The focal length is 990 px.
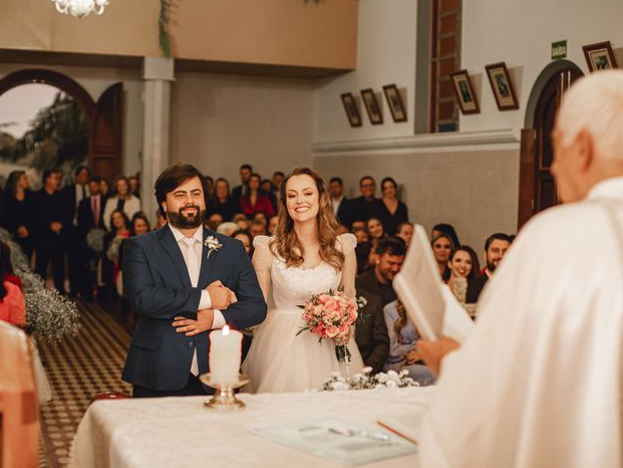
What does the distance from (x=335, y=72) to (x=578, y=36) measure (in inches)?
261

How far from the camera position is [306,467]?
2303 millimetres

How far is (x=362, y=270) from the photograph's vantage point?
9.95 m

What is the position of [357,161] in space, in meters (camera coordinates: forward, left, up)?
(16.13, -0.75, 1.18)

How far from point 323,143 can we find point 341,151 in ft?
2.73

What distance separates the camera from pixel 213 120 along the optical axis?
1759cm

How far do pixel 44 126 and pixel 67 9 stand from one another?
563 cm

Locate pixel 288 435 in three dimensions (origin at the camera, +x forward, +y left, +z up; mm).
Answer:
(2523, 59, -513)

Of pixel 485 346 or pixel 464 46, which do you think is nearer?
pixel 485 346

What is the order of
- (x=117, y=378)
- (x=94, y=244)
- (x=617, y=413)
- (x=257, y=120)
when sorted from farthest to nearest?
1. (x=257, y=120)
2. (x=94, y=244)
3. (x=117, y=378)
4. (x=617, y=413)

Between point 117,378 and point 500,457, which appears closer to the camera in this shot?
point 500,457

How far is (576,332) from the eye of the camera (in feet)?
6.21

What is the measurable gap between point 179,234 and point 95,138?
1297 centimetres

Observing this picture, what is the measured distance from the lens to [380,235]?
1177 centimetres

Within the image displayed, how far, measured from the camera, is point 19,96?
1672 centimetres

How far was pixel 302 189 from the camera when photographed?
16.6 feet

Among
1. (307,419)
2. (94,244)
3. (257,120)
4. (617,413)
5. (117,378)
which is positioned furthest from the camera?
(257,120)

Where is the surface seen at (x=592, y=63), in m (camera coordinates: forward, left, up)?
(10.10, -2.87, 1.73)

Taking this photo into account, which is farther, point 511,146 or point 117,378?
point 511,146

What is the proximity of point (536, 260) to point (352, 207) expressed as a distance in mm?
12438

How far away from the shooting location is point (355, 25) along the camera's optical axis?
52.2ft

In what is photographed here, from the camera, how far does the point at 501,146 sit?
12.1 metres

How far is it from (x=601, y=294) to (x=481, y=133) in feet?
35.0
